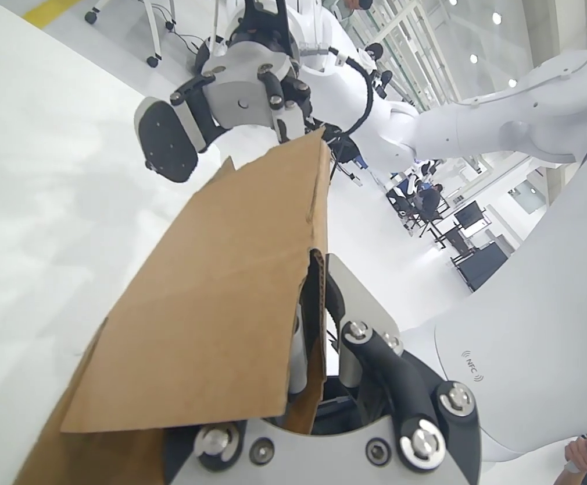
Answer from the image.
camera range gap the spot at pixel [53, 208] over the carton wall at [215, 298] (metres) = 0.20
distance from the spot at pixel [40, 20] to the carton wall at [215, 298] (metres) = 2.13
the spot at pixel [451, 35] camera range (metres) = 4.85
